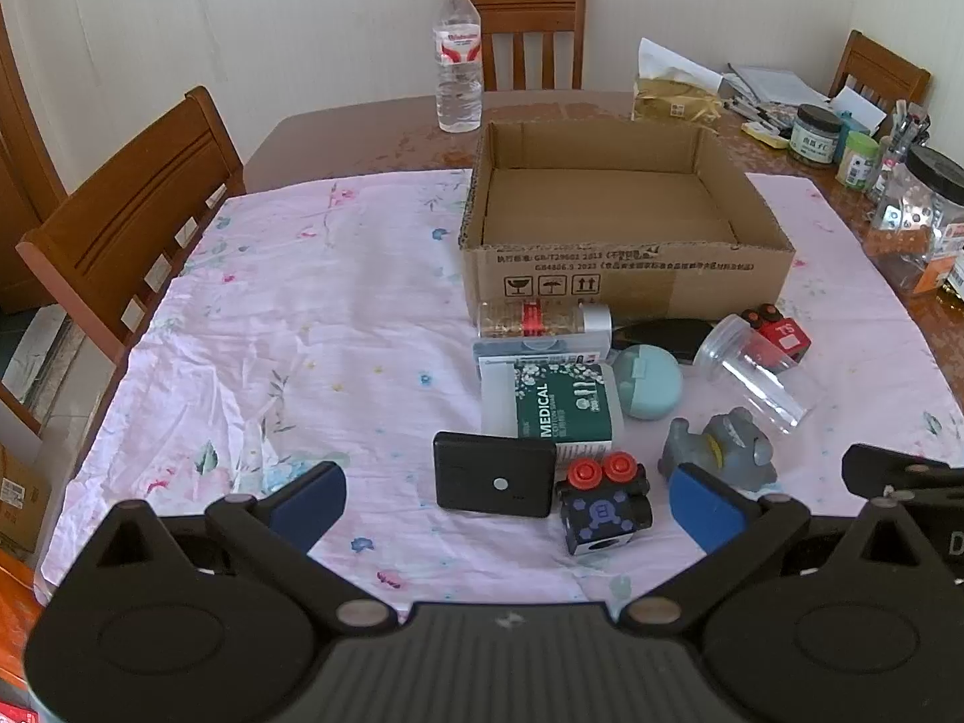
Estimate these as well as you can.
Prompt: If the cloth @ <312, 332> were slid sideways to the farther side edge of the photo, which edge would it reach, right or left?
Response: right

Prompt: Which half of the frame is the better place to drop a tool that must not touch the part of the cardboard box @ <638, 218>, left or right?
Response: left

